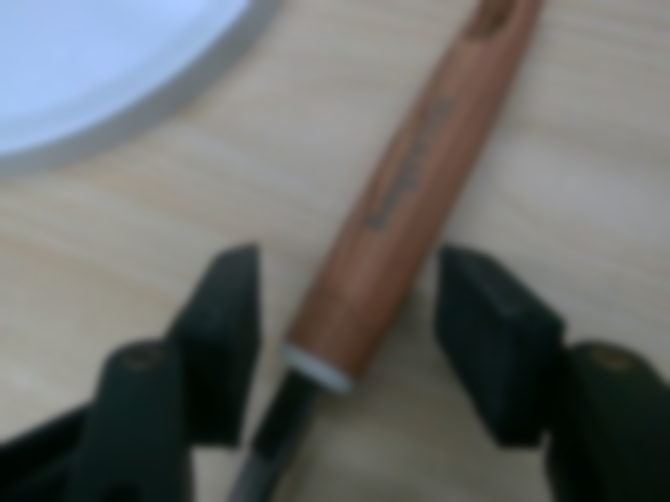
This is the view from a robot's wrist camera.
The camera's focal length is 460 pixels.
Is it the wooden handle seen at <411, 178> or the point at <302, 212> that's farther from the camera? The point at <302, 212> sits farther back.
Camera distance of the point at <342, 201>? 0.128 m, roughly.
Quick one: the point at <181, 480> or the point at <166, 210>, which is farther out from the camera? The point at <166, 210>.
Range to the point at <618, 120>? I'd say 0.127 m.
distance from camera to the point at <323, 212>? It's 0.128 m away.
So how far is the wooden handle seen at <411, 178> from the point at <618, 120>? About 0.066 m.
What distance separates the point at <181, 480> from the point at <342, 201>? ~0.092 m
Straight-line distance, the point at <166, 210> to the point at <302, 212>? roughly 0.040 m
